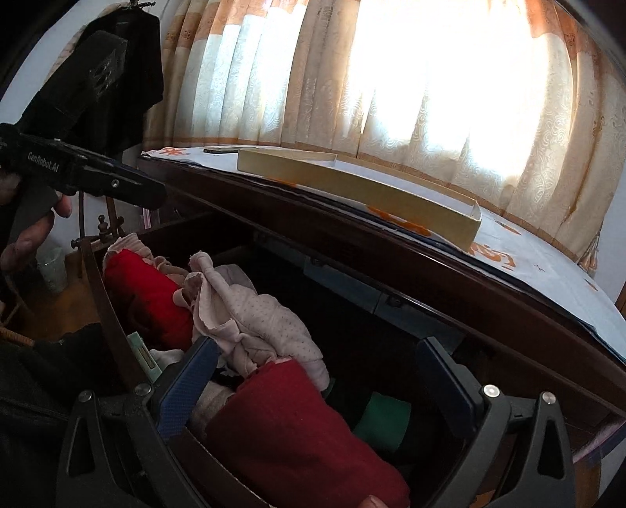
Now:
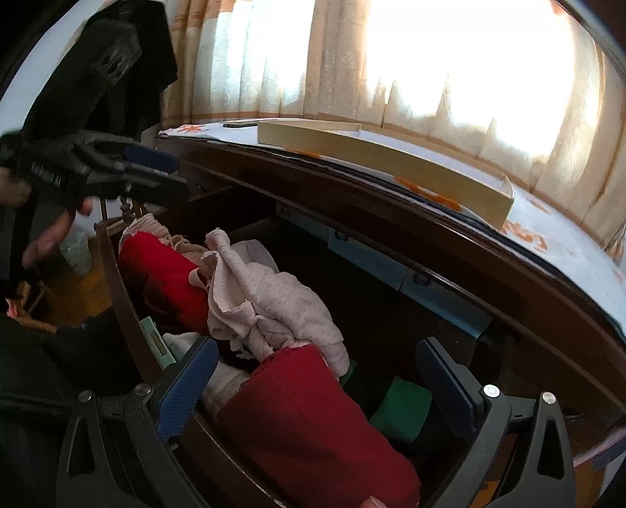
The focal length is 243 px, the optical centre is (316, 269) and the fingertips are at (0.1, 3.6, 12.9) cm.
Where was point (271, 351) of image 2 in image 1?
[255, 367]
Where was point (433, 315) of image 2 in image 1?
[406, 335]
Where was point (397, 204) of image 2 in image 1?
[369, 230]
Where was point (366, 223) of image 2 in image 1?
[339, 249]
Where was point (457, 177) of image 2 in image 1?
[427, 205]
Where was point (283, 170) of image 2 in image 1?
[260, 197]
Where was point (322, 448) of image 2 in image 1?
[310, 455]
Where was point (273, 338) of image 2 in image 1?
[257, 355]
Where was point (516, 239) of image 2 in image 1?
[484, 259]
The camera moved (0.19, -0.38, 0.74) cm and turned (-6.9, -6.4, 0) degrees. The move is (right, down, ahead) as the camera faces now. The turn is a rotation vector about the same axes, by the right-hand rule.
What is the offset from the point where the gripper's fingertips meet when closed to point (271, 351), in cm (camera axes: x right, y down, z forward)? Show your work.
In image 1: (255, 367)
Lens distortion: too large to triangulate
Estimated depth ~ 15.2 cm
Right of the camera ~ -3.0 cm
Down from the camera ~ 5.4 cm
Offset = (right, down, depth) - fingertips = (-3.0, 5.4, 15.2) - (0.1, 3.6, 12.9) = (-3.1, 1.8, 2.3) cm
Between the fingers? no
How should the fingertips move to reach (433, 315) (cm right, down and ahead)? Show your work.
In image 1: (406, 335)
Lens distortion: too large to triangulate
Estimated depth ~ 26.8 cm
Right of the camera ~ 14.2 cm
Down from the camera ~ 5.6 cm
Offset = (right, down, depth) - fingertips = (14.2, 5.6, 26.8) - (0.1, 3.6, 12.9) = (14.1, 2.0, 13.9) cm
Between the fingers? no
